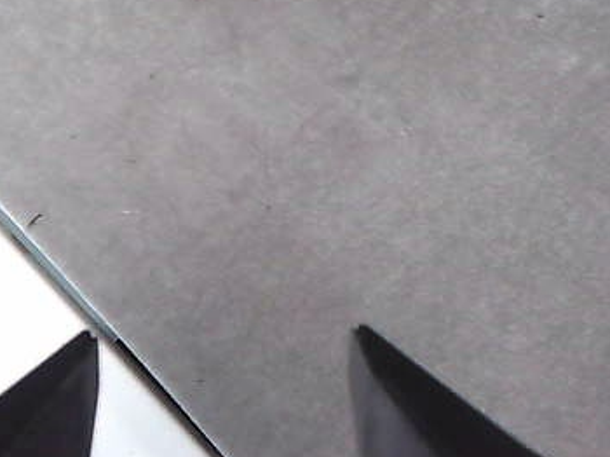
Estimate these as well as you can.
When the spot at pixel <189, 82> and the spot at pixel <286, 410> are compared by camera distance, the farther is the spot at pixel <189, 82>.
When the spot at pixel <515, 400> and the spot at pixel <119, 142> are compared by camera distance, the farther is the spot at pixel <119, 142>.
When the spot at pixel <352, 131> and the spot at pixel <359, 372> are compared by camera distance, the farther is the spot at pixel <352, 131>.
